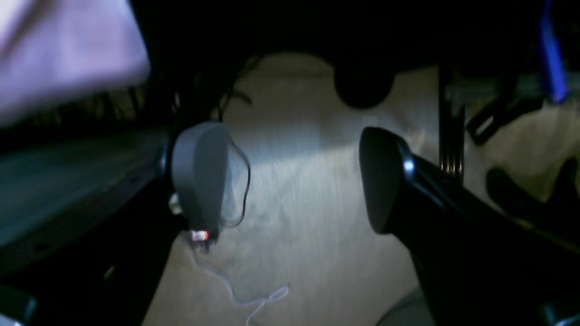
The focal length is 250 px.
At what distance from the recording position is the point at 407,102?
0.822m

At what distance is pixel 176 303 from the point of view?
84.7cm

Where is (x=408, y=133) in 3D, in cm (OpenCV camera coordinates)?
(40.6, -10.3, 85.1)

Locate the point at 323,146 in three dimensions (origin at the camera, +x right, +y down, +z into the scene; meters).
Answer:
(0.113, -0.057, 0.842)

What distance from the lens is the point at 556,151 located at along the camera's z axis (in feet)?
3.185

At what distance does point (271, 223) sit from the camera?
0.856 meters

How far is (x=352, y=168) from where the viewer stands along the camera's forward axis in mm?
871

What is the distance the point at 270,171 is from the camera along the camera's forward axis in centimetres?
82.6

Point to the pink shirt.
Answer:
(64,50)

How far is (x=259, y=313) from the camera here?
92.0cm

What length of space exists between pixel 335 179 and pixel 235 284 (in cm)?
51.0

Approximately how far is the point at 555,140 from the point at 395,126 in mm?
698

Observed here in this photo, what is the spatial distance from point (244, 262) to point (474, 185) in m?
0.895

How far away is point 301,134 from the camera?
82.1 cm

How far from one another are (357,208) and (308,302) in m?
0.408
